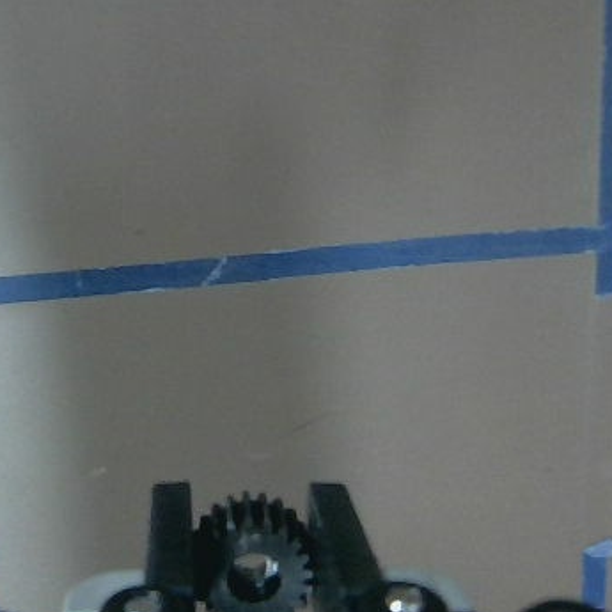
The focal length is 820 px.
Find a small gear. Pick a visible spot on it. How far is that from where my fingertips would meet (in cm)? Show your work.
Where the fingertips would meet: at (247, 536), depth ≈ 16.0 cm
Small gear: at (252, 540), depth ≈ 13.5 cm
Ahead = object depth - fingertip depth = 13.5 - 16.0 = -2.5 cm
Right of the fingertips ≈ -0.1 cm
Down from the fingertips ≈ -0.9 cm
Straight-line distance = sqrt(ahead^2 + right^2 + down^2) = sqrt((-2.5)^2 + (-0.1)^2 + (-0.9)^2) = 2.7 cm
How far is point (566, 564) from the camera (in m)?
0.336
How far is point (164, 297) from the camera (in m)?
0.300
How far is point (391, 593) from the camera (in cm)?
11.5
